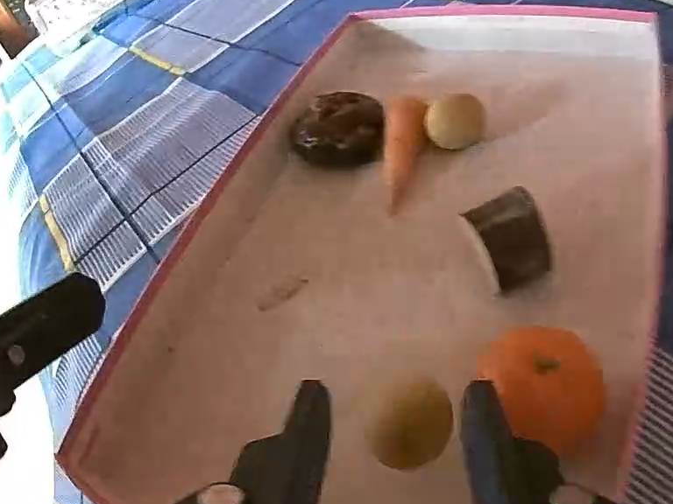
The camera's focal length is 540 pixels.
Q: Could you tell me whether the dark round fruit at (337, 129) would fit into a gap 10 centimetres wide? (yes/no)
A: yes
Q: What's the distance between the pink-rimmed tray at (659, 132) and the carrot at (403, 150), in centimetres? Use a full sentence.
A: Taking depth into account, the pink-rimmed tray at (659, 132) and the carrot at (403, 150) are 11.4 centimetres apart.
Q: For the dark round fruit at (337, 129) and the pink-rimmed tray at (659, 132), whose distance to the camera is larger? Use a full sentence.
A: Comparing the dark round fruit at (337, 129) with the pink-rimmed tray at (659, 132), the object at greater depth is the dark round fruit.
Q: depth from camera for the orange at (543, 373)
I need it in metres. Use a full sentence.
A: The orange at (543, 373) sits 0.139 metres from the camera.
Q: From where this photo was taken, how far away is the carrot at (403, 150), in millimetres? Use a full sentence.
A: The carrot at (403, 150) has a depth from the camera of 245 millimetres.
